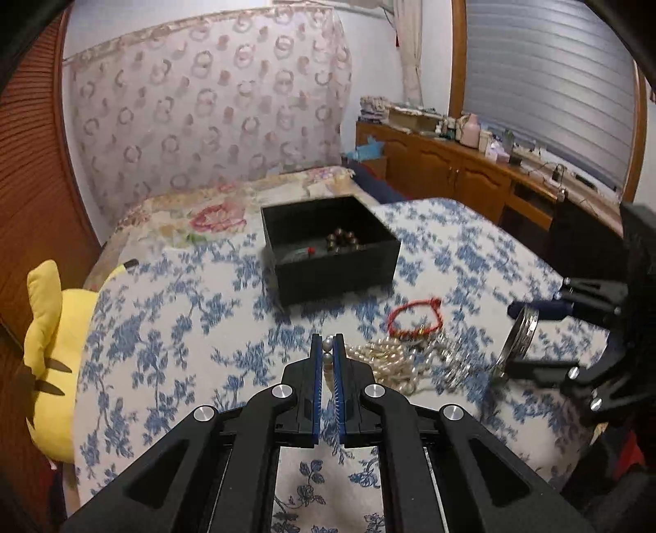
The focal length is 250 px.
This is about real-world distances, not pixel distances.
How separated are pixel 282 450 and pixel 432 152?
1.758m

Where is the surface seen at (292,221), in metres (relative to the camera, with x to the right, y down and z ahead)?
(-0.047, -0.077, 0.329)

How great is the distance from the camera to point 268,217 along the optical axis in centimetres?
31.4

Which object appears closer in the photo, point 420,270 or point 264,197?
point 420,270

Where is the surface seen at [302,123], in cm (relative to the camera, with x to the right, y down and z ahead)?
(-20.7, -129.8, 181.3)

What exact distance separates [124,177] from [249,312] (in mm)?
2057

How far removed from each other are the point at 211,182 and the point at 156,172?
1.615 feet

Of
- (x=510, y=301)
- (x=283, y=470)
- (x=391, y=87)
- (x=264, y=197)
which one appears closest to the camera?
(x=283, y=470)

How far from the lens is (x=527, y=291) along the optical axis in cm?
27.3

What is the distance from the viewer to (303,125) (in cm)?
182.5

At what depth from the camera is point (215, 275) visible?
29.2 cm

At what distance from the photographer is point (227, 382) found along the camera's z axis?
7.42 inches

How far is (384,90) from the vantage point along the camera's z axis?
6.154 ft

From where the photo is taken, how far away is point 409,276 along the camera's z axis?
0.294 meters

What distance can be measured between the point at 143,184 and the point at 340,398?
218.3 cm

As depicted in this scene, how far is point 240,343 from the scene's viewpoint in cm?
22.0

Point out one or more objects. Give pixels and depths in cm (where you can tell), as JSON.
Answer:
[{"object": "wooden cabinet", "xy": [450, 172], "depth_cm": 135.5}, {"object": "red cord bracelet", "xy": [414, 322]}, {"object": "yellow plush toy", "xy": [44, 348]}, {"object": "black open box", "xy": [328, 253], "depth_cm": 22.9}, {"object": "pearl necklace", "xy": [389, 361]}]

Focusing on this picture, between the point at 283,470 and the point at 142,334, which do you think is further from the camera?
the point at 142,334
